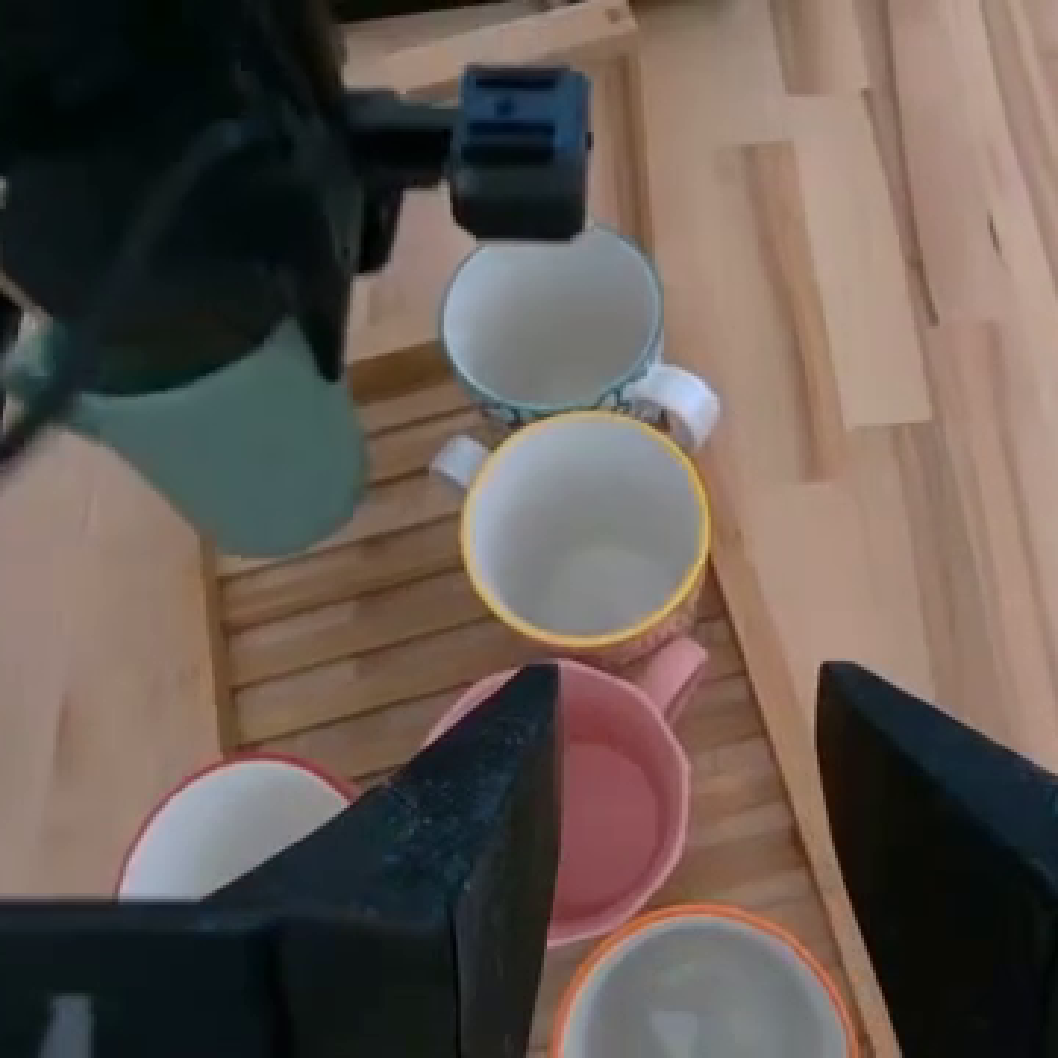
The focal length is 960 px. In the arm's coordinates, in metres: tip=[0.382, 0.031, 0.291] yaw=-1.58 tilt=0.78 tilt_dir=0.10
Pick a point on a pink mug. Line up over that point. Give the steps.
Pink mug: at (606, 806)
Going straight down, the gripper lands at: (721, 880)
Offset right in the image ≈ -0.045 m
Offset up in the image ≈ 0.028 m
Image right, in the arm's axes = (cos(yaw), sin(yaw)) = (cos(-1.58), sin(-1.58)) = (-0.009, -1.000)
Image up, in the arm's axes = (-sin(yaw), cos(yaw)) = (1.000, -0.009)
Move = offset right · image right + offset up · image up = -0.045 · (-0.009, -1.000) + 0.028 · (1.000, -0.009) = (0.028, 0.045) m
Goal = tip + move = (0.382, 0.031) + (0.028, 0.045) = (0.410, 0.076) m
Distance to move = √(0.028² + 0.045²) = 0.053 m
Already lined up (within 0.02 m)? 0.053 ≥ 0.02, so no
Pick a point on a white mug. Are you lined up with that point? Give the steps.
White mug: at (248, 806)
Going straight down, the gripper lands at: (721, 880)
Offset right in the image ≈ -0.151 m
Offset up in the image ≈ 0.016 m
Image right, in the arm's axes = (cos(yaw), sin(yaw)) = (cos(-1.58), sin(-1.58)) = (-0.009, -1.000)
Image up, in the arm's axes = (-sin(yaw), cos(yaw)) = (1.000, -0.009)
Move = offset right · image right + offset up · image up = -0.151 · (-0.009, -1.000) + 0.016 · (1.000, -0.009) = (0.017, 0.151) m
Goal = tip + move = (0.382, 0.031) + (0.017, 0.151) = (0.399, 0.182) m
Distance to move = √(0.017² + 0.151²) = 0.152 m
Lined up (within 0.02 m)? 0.152 ≥ 0.02, so no
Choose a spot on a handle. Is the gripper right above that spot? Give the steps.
Handle: at (671, 386)
Going straight down, the gripper lands at: (721, 880)
Offset right in the image ≈ -0.012 m
Offset up in the image ≈ 0.165 m
Image right, in the arm's axes = (cos(yaw), sin(yaw)) = (cos(-1.58), sin(-1.58)) = (-0.009, -1.000)
Image up, in the arm's axes = (-sin(yaw), cos(yaw)) = (1.000, -0.009)
Move = offset right · image right + offset up · image up = -0.012 · (-0.009, -1.000) + 0.165 · (1.000, -0.009) = (0.165, 0.011) m
Goal = tip + move = (0.382, 0.031) + (0.165, 0.011) = (0.547, 0.042) m
Distance to move = √(0.165² + 0.011²) = 0.165 m
Lined up (within 0.02 m)? 0.165 ≥ 0.02, so no
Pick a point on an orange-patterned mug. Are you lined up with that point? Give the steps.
Orange-patterned mug: at (589, 530)
Going straight down, the gripper lands at: (721, 880)
Offset right in the image ≈ -0.050 m
Offset up in the image ≈ 0.138 m
Image right, in the arm's axes = (cos(yaw), sin(yaw)) = (cos(-1.58), sin(-1.58)) = (-0.009, -1.000)
Image up, in the arm's axes = (-sin(yaw), cos(yaw)) = (1.000, -0.009)
Move = offset right · image right + offset up · image up = -0.050 · (-0.009, -1.000) + 0.138 · (1.000, -0.009) = (0.138, 0.049) m
Goal = tip + move = (0.382, 0.031) + (0.138, 0.049) = (0.520, 0.080) m
Distance to move = √(0.138² + 0.049²) = 0.146 m
Lined up (within 0.02 m)? 0.146 ≥ 0.02, so no
